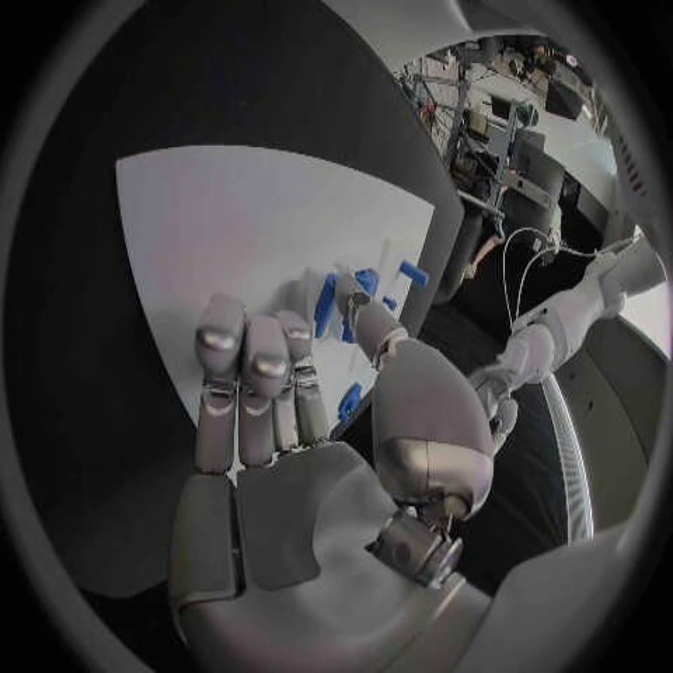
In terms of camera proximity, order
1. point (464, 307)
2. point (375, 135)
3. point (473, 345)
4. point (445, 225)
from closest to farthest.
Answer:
1. point (375, 135)
2. point (445, 225)
3. point (473, 345)
4. point (464, 307)

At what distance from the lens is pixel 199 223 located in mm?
73

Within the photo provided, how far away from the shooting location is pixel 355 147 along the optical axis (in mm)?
117

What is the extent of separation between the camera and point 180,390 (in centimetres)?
10.0

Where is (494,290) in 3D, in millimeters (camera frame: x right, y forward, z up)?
(2473, 2186, 536)

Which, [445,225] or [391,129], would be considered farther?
[445,225]

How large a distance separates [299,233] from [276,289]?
0.035 m

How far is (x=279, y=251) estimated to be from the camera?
0.116 m

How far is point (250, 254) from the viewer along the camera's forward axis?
0.101m

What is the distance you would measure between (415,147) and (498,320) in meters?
3.273

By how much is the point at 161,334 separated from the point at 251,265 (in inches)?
2.46

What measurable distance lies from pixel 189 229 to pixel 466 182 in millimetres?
1414

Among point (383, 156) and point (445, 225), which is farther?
point (445, 225)

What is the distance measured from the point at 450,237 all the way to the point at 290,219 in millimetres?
566

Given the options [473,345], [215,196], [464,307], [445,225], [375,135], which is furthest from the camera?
[464,307]

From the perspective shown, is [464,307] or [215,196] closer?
[215,196]

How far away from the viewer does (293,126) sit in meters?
0.081

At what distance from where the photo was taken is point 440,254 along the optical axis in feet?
1.518

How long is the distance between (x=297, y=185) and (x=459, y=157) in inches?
53.90

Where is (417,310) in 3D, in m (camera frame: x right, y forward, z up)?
(0.256, 0.525, 0.058)

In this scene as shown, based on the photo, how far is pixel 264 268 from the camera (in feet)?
0.371

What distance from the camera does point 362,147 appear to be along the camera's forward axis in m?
0.121

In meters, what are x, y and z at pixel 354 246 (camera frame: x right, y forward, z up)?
(0.021, 0.166, 0.066)
